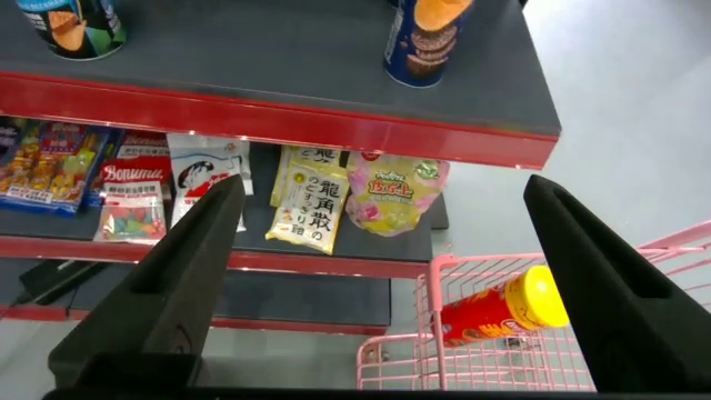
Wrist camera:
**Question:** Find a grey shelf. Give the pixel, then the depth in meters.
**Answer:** (333, 67), 0.37 m

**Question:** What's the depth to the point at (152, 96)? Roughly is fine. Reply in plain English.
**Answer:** 0.33 m, roughly.

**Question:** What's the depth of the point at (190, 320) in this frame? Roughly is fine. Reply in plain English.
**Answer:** Approximately 0.08 m.

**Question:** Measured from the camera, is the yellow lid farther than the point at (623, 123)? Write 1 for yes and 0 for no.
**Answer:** 0

